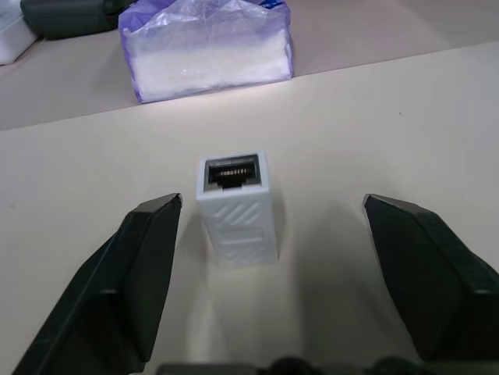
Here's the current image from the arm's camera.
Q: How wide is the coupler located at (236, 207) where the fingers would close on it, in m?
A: 0.020 metres
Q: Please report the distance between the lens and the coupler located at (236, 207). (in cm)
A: 8.4 centimetres
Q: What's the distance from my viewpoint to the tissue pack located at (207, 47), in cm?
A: 15.2 centimetres
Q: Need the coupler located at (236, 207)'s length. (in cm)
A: 3.5 centimetres
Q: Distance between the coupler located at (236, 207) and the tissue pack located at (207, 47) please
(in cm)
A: 10.3 centimetres
